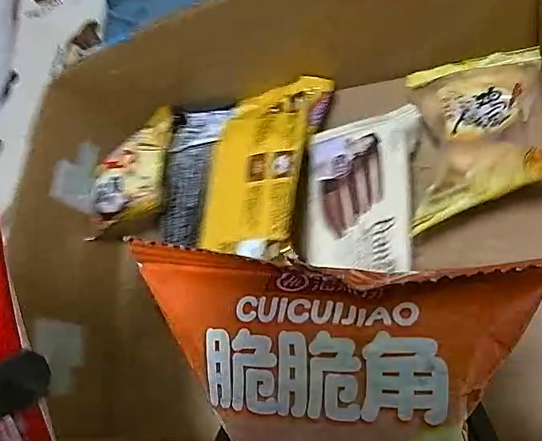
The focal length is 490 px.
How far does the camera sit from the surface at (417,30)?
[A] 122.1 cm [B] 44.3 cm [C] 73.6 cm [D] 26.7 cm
D
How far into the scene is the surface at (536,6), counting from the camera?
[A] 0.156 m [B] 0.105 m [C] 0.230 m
C
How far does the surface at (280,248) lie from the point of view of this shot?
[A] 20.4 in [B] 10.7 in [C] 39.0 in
B
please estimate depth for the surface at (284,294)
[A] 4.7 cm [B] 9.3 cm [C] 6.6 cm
B
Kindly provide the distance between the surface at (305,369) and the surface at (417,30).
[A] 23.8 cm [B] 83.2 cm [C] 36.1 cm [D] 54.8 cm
A
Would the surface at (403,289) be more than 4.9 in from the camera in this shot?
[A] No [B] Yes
A
